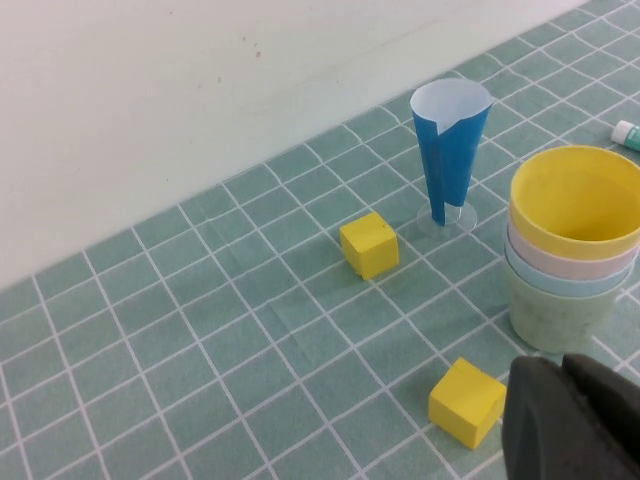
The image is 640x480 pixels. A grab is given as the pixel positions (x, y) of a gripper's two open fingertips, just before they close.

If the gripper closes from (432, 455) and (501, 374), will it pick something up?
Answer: Yes

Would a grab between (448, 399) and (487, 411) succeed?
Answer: No

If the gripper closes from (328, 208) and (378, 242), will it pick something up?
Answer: No

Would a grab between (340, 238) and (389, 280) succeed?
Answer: Yes

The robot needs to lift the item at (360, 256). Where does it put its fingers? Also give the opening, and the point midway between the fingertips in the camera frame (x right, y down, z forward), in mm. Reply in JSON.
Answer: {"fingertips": [[330, 241], [402, 279]], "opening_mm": 80, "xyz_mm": [37, 12, 536]}

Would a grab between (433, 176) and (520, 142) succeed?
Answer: No

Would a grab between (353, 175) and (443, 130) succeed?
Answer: No

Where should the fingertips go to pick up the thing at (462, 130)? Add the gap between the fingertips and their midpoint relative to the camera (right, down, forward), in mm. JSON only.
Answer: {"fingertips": [[398, 131], [505, 127]], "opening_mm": 82, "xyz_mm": [101, -93, 481]}

